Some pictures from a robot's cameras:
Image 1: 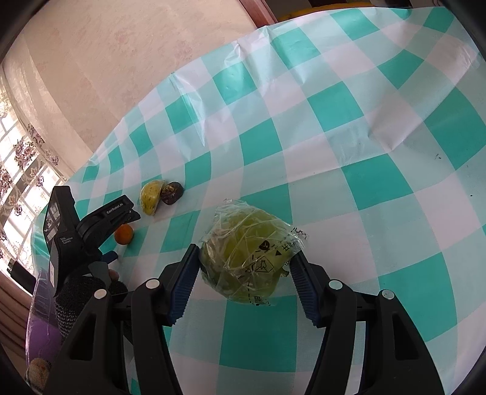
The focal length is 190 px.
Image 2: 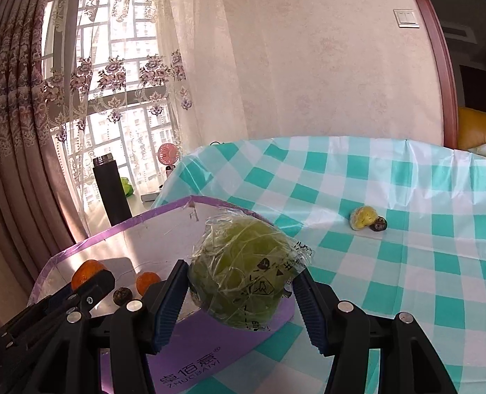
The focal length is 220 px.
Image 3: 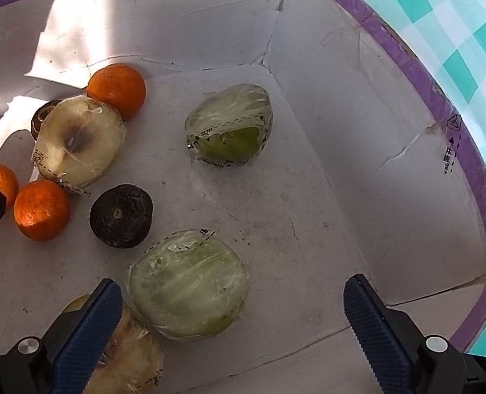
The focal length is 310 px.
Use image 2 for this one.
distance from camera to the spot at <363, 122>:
0.761 metres
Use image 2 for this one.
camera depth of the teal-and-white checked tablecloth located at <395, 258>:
0.293 metres
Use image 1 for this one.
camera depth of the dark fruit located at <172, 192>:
0.278 metres
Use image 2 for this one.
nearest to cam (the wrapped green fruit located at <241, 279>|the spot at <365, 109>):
The wrapped green fruit located at <241, 279>
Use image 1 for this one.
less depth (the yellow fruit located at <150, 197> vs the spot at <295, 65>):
The spot at <295, 65>
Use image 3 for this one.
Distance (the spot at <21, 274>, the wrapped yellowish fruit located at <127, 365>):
0.102 metres
